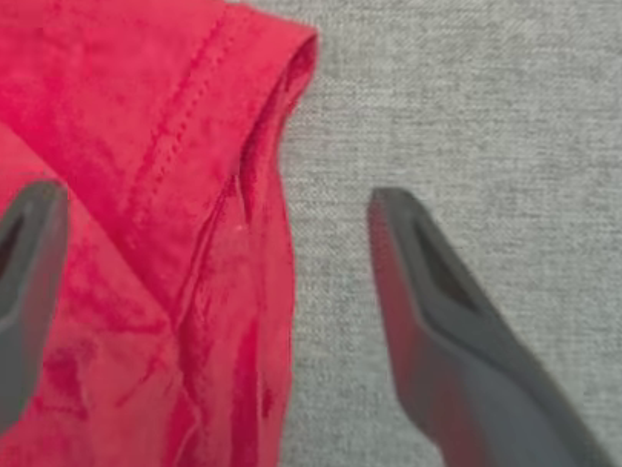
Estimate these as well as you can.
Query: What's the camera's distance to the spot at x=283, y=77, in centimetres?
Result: Maybe 15.4 cm.
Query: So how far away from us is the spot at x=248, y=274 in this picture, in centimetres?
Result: The spot at x=248, y=274 sits about 15.3 cm away.
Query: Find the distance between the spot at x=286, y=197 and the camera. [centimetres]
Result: Estimated at 15.9 cm.
